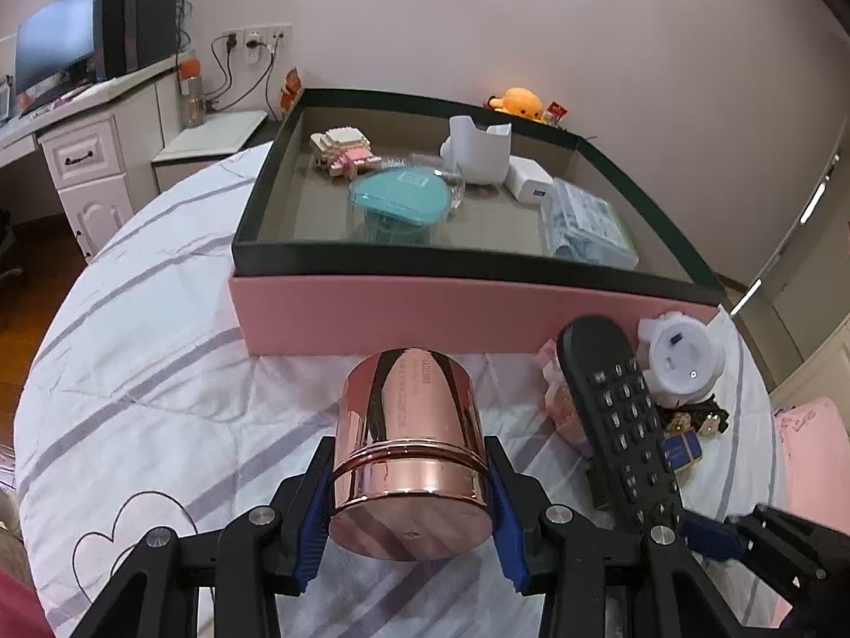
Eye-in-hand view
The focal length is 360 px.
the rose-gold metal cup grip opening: 1.6in.
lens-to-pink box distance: 6.0in.
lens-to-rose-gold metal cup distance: 3.3in.
